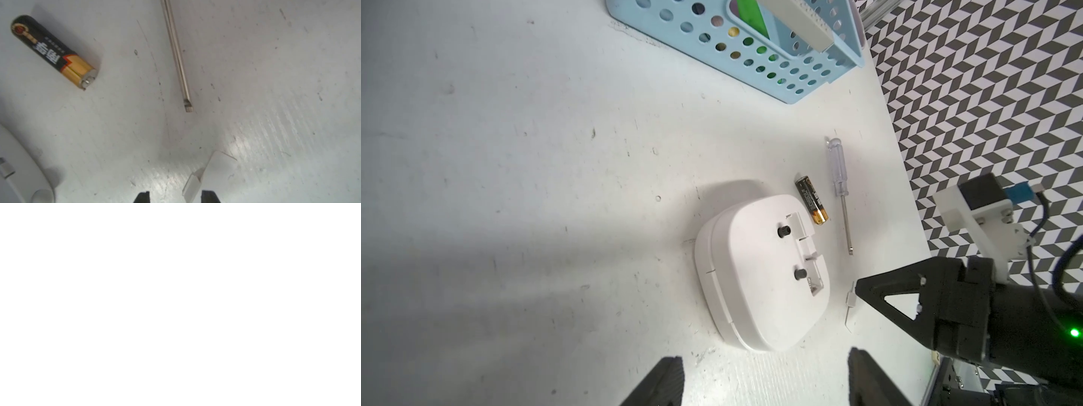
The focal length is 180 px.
What's the fingertip-to-target distance if the target is the screwdriver at (172, 41)?
1: 4 centimetres 2: 1 centimetre 3: 2 centimetres 4: 8 centimetres
=> 4: 8 centimetres
